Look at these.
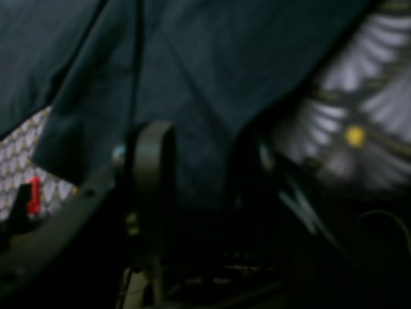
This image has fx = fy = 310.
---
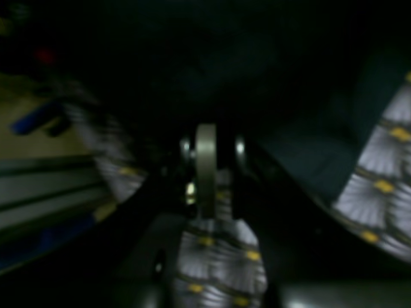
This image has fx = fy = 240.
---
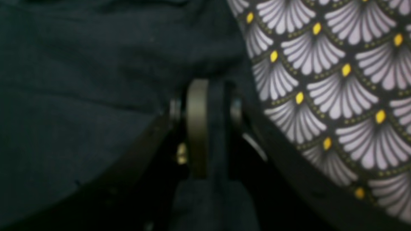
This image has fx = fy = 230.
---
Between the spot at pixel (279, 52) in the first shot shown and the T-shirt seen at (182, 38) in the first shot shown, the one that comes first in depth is the spot at pixel (279, 52) in the first shot shown.
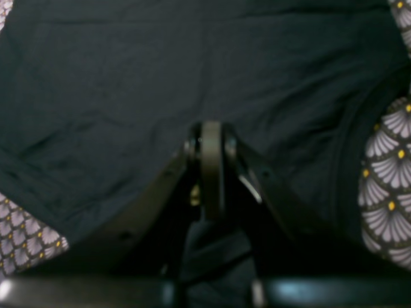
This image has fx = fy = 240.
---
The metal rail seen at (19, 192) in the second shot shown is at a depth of 8 inches.
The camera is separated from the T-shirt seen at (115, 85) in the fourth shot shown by 12 inches.
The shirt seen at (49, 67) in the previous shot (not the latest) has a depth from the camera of 7 inches.
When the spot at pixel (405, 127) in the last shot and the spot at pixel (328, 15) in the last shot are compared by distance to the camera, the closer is the spot at pixel (405, 127) in the last shot.
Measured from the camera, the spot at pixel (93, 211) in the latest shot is 11 inches away.
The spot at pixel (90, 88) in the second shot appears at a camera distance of 6 inches.
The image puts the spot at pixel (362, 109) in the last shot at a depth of 7 inches.
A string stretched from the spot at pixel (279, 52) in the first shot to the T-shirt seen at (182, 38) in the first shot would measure 2 inches.
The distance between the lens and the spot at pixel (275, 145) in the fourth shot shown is 8 inches.
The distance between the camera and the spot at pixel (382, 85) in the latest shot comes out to 7 inches.
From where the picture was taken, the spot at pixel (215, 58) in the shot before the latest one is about 6 inches away.
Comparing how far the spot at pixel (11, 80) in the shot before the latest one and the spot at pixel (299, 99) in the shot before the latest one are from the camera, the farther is the spot at pixel (11, 80) in the shot before the latest one.
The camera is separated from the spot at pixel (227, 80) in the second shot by 5 inches.
